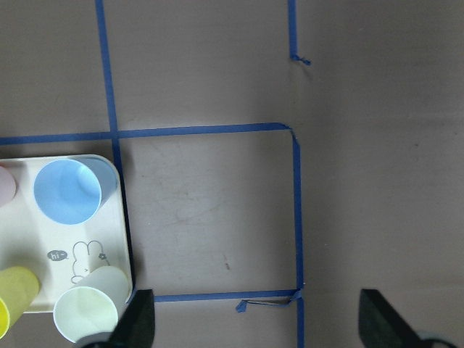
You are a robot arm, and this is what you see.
* **left-right and up-down from the gripper's centerline to the cup near [88, 309]:** 21.3 centimetres left, 15.8 centimetres down
* **tool tip to the cup near [88, 309] along axis:** 27.8 centimetres
